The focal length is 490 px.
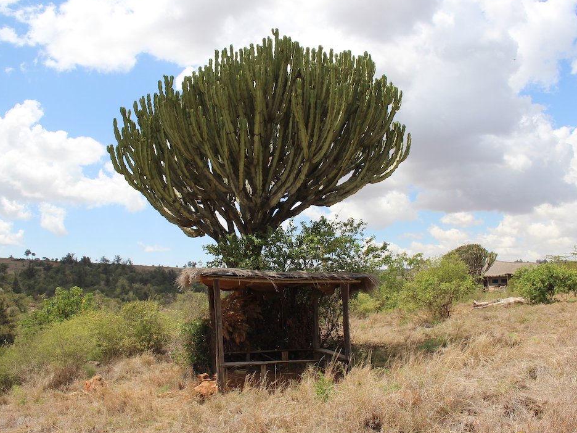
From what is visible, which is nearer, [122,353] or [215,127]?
[215,127]

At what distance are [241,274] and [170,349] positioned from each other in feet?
21.1

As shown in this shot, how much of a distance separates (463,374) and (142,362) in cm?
857

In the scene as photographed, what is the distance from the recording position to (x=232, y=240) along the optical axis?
10703 millimetres

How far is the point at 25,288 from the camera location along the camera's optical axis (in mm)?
30045

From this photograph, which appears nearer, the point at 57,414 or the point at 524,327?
the point at 57,414

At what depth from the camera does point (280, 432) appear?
5.68 m

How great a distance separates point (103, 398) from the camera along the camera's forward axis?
28.0 feet

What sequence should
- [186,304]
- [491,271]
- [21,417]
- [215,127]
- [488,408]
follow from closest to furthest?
[488,408]
[21,417]
[215,127]
[186,304]
[491,271]

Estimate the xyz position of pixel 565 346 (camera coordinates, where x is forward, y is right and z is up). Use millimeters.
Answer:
(8103, 4486, -2110)

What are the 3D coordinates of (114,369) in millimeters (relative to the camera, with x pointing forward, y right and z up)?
(12064, -4266, -3760)

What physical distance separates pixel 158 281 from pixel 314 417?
33.3 metres

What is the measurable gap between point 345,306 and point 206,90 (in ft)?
17.2

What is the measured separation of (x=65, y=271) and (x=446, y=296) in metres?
29.1

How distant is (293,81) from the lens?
34.3 ft

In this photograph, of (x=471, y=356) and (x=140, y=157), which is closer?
(x=471, y=356)

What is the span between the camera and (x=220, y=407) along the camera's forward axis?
24.1ft

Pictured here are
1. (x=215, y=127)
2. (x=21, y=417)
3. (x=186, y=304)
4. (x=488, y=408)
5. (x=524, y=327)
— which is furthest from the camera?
(x=186, y=304)

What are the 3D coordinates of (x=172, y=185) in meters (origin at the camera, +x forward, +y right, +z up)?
(10.65, -2.50, 0.66)

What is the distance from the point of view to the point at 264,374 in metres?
8.75

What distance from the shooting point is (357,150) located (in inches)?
430

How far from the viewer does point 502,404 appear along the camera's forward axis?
221 inches

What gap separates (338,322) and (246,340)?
8.20 feet
